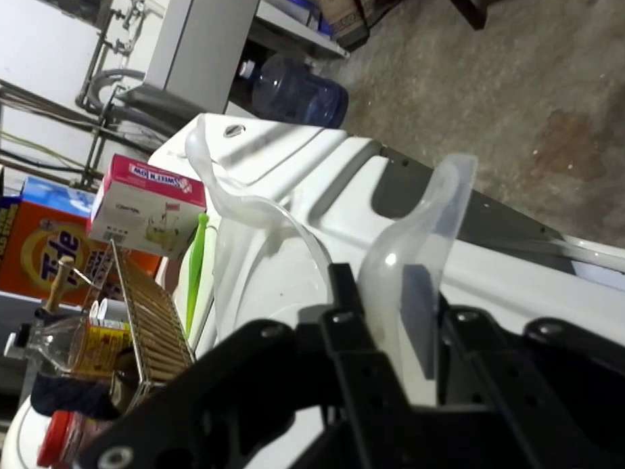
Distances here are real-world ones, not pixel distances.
* **direct distance the point at (201, 110)–the point at (170, 239):** 58in.
* **the point at (332, 426) camera range:** 4in.
* **the point at (118, 72) depth estimate:** 94in.
* **nearer to lens (the point at (286, 307) / the point at (111, 93)):** The point at (286, 307).
* **farther from camera (the point at (201, 110) vs the point at (557, 445)):** The point at (201, 110).
